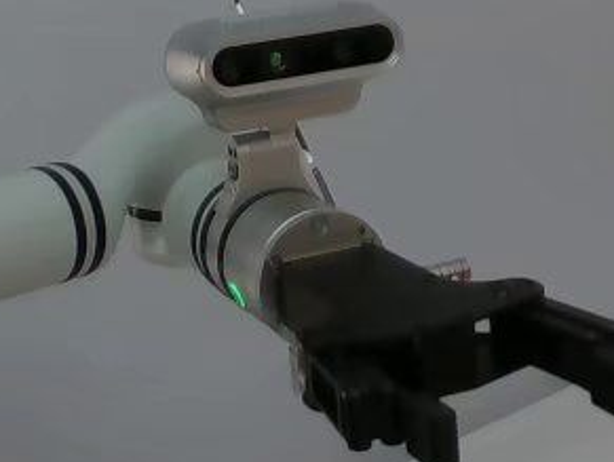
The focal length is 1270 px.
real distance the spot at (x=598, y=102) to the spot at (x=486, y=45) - 0.088 m
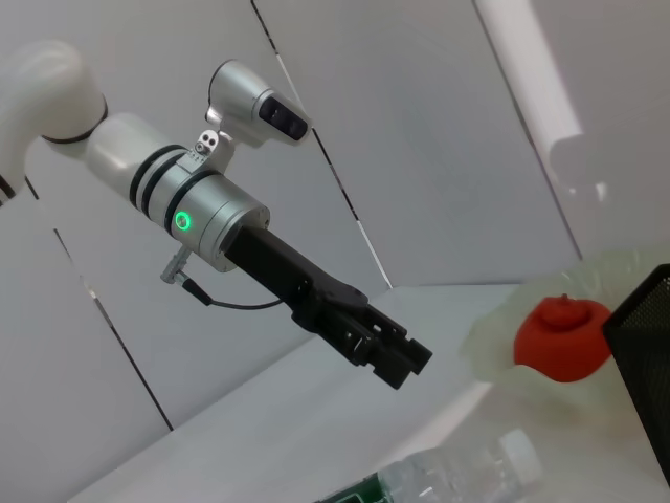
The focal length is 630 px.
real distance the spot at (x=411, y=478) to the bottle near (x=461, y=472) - 0.034 m
